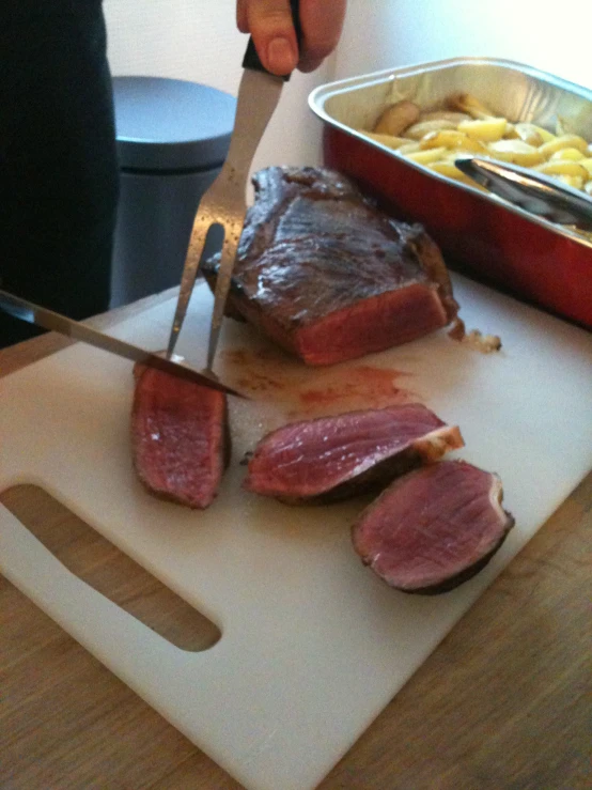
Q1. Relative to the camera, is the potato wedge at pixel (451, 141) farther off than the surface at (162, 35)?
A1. No.

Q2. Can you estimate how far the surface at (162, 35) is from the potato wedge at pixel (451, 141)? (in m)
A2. 0.489

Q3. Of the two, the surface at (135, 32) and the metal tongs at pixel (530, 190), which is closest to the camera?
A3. metal tongs at pixel (530, 190)

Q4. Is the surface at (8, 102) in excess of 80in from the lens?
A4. No.

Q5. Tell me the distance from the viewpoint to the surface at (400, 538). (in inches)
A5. 27.9

